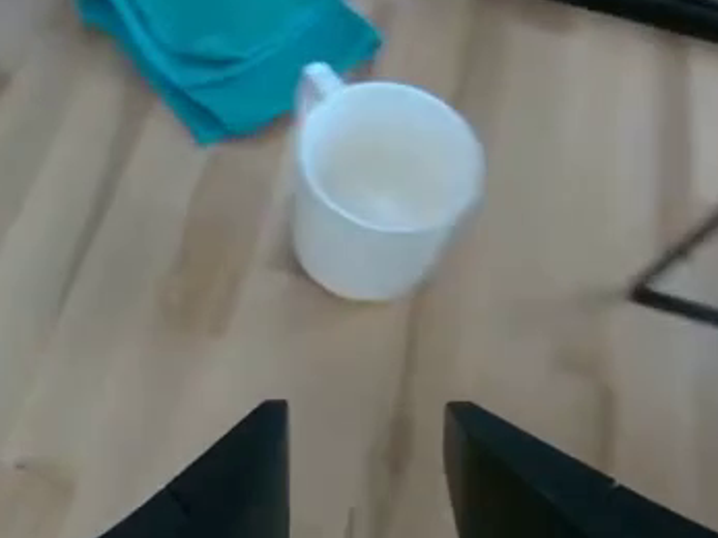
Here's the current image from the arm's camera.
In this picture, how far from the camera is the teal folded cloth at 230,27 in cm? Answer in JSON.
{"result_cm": 43.5}

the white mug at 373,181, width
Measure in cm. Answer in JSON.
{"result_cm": 8.2}

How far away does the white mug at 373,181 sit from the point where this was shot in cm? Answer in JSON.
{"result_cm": 35.5}

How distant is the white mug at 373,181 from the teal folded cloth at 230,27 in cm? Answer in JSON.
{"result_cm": 16.4}

